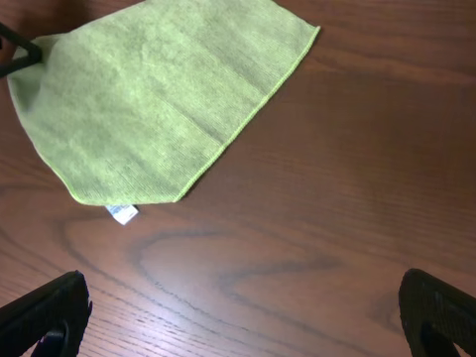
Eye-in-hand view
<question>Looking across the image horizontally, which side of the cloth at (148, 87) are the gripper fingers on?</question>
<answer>Right.</answer>
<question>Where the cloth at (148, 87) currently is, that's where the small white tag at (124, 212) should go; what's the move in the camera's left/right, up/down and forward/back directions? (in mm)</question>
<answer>Right: 20 millimetres / up: 135 millimetres / forward: 17 millimetres.</answer>
